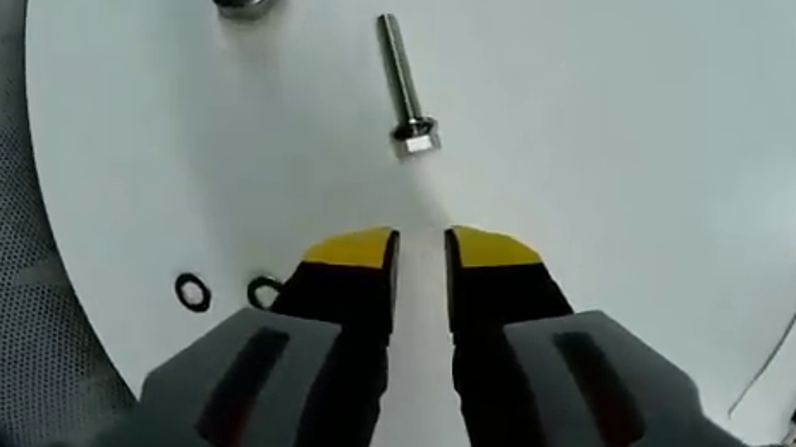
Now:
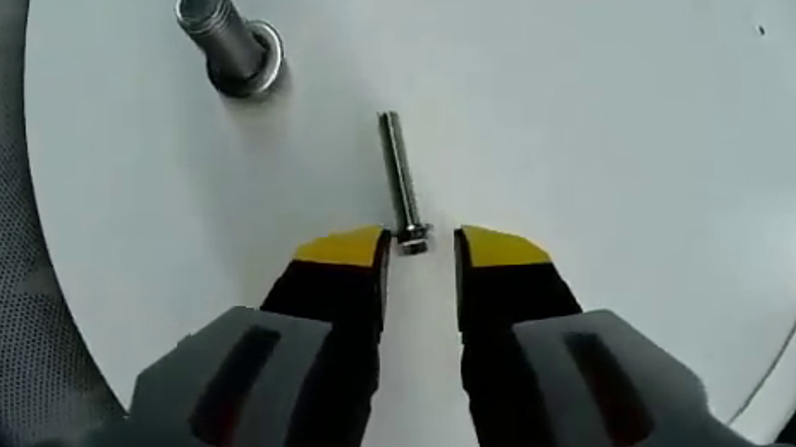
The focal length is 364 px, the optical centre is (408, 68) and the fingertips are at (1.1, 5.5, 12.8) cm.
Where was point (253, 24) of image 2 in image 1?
out of view
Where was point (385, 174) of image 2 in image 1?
[384, 77]
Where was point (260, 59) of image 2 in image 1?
out of view
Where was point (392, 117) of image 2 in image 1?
[390, 19]
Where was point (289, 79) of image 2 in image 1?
out of view
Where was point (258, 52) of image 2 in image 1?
out of view
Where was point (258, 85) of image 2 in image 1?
out of view
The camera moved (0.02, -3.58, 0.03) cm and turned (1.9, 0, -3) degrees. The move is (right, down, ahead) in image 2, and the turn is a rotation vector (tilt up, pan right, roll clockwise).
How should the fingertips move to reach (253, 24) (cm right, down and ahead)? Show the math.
Same point in image 1: out of view, so can't triangulate
Estimated depth: about 15.2 cm
Right of the camera: about -7.0 cm
Down from the camera: about -2.0 cm
From the fingertips = (right, down, depth) - fingertips = (-7.0, -2.0, 15.2) - (1.1, 5.5, 12.8) = (-8.1, -7.5, 2.4) cm
Would closing now pinch that exact spot? no
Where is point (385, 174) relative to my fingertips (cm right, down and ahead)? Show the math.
Same point in image 1: (384, 77)
Lens distortion: small
With the camera's turn undone = (384, 77) rotated by (-1.9, 0, 3) degrees = (383, 88)
Parallax in y = 88 - 174 = -86 px
Pixels from centre = 88 - 68 = 20 px
Depth = (focal length * move down - pixels from centre * move ahead) / parallax = (364 * (-3.58) - 20 * 0.03) / (-86) = (-1303.12 - 0.6) / (-86) = -1303.72 / (-86) = 15.2 cm
Right of the camera = (x - centre x) * depth / focal length = (385 - 408) * 15.2 / 364 = -1.0 cm
Down from the camera = (y - centre y) * depth / focal length = (174 - 68) * 15.2 / 364 = 4.4 cm
From the fingertips = (right, down, depth) - fingertips = (-1.0, 4.4, 15.2) - (1.1, 5.5, 12.8) = (-2.1, -1.1, 2.4) cm
Would closing now pinch that exact spot? no
